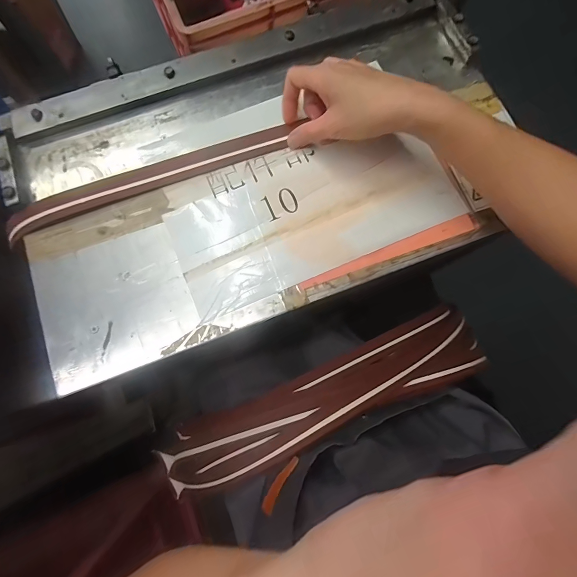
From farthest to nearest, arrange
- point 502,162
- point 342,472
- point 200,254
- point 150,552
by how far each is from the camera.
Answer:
1. point 150,552
2. point 342,472
3. point 200,254
4. point 502,162

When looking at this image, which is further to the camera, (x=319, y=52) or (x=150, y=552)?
(x=150, y=552)

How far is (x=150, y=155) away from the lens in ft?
1.17

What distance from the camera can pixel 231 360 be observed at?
1.683 feet

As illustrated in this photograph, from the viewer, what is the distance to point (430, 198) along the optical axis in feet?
1.15

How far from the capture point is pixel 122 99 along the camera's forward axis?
0.36m

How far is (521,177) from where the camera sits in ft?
0.85

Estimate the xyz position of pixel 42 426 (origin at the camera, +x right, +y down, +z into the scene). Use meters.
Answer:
(-0.452, 0.253, 0.606)

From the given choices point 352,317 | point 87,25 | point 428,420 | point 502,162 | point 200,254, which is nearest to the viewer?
point 502,162

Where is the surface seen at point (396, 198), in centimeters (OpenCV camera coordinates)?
(11.0, -9.3, 34.5)

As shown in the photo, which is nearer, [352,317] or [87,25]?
[352,317]

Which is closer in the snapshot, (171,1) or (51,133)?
(51,133)

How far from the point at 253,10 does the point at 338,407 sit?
969mm

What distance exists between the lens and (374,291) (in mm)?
545

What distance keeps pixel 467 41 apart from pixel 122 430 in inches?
38.27

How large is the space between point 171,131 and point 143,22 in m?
1.46

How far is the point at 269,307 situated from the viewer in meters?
0.32

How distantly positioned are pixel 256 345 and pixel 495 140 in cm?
38.7

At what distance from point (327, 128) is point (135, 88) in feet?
0.74

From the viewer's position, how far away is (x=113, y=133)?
360 mm

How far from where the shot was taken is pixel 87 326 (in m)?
0.32

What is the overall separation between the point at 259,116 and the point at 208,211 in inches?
4.99

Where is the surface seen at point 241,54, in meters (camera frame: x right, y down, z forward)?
(-0.053, -0.267, 0.369)
